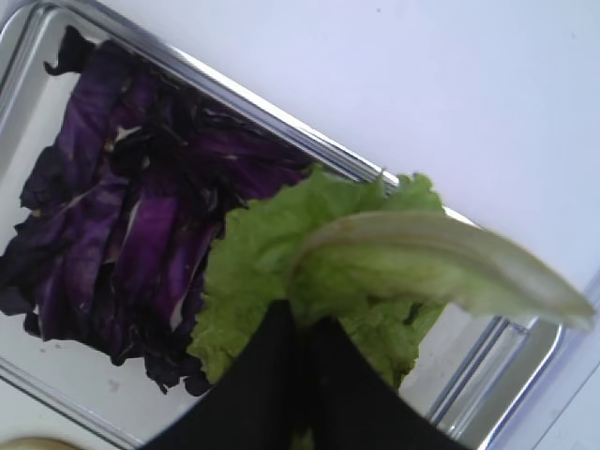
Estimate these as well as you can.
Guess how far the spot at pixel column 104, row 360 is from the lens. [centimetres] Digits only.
22.7
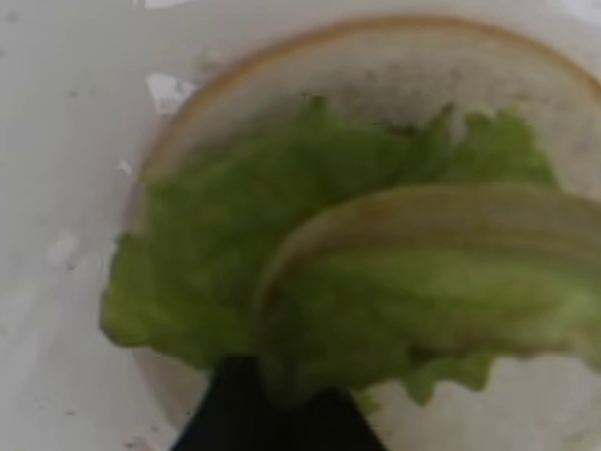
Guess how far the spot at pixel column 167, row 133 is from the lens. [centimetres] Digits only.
14.9
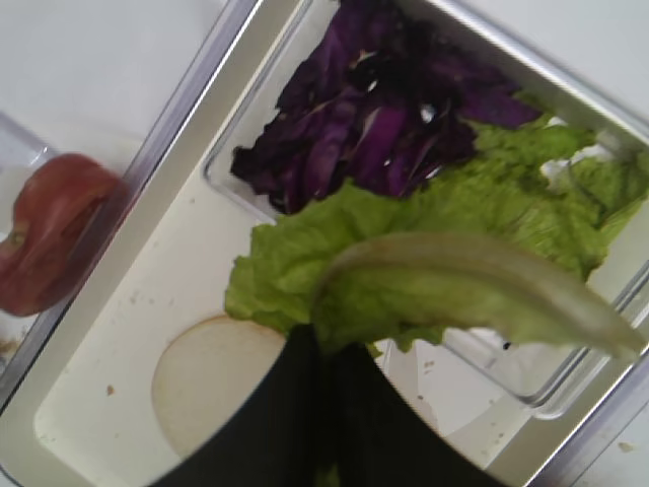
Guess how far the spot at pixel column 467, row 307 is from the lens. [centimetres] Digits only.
10.6
